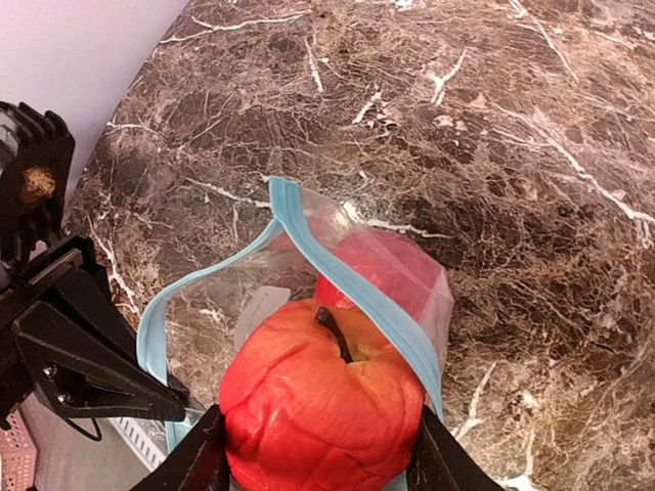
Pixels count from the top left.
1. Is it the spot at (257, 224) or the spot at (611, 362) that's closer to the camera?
spot at (611, 362)
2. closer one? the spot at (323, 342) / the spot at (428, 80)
spot at (323, 342)
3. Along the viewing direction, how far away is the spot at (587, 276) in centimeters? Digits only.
19.9
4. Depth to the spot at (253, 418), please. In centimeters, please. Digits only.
7.2
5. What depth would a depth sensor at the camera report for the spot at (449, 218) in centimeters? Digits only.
24.9
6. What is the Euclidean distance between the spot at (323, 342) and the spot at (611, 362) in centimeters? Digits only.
23.4
